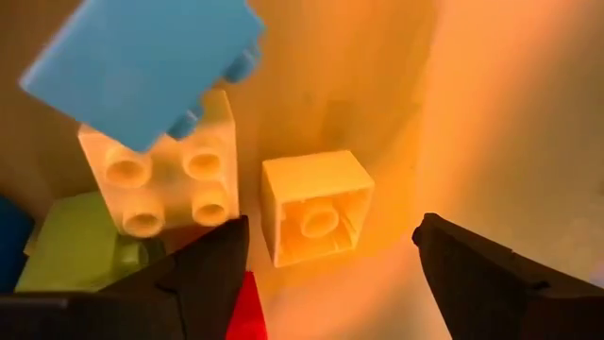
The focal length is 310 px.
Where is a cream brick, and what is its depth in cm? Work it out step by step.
Pixel: (161, 179)
Edges: (99, 189), (236, 152)
Span in pixels = sqrt((236 - 99)^2 + (189 - 152)^2) = 142 px
Actual span: about 3.2 cm
Depth = focal length * actual span / span in pixels = 310 * 3.2 / 142 = 7.0 cm
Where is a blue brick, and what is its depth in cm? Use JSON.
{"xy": [142, 65], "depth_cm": 4.7}
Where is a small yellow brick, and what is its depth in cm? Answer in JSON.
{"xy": [316, 208], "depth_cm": 9.8}
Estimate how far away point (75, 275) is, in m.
0.071
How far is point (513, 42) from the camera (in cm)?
11.0
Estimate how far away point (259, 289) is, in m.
0.152
